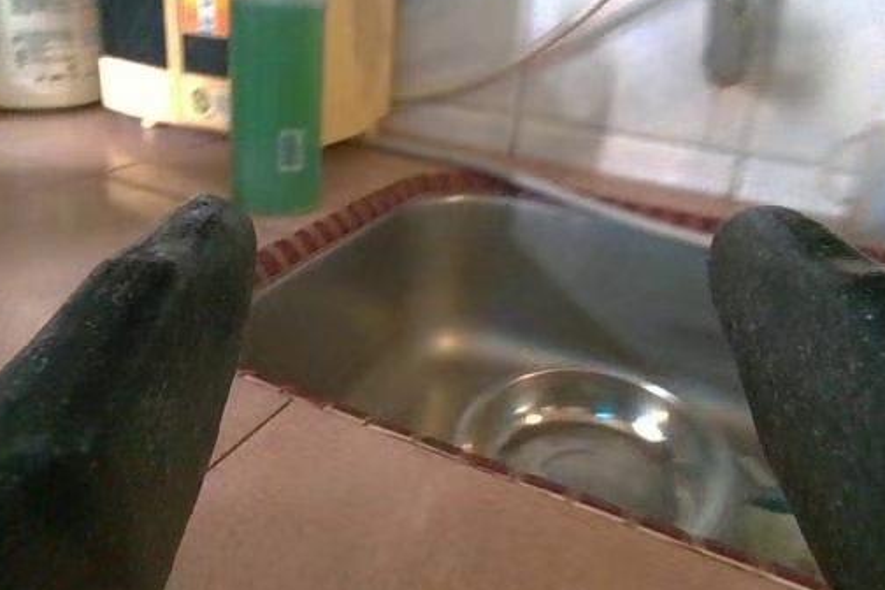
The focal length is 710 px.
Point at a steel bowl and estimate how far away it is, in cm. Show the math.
Position in the image: (606, 434)
Opposite edges: (491, 391), (735, 484)
Size in pixels = √((735 - 491)² + (484 - 391)²) = 261 px
Real size ≈ 14.5 cm
Distance from the camera = focal length · real size / size in pixels = 710 · 14.5 / 261 = 39.4 cm
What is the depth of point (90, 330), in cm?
6.5
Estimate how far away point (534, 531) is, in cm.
22.3
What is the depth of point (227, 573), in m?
0.20
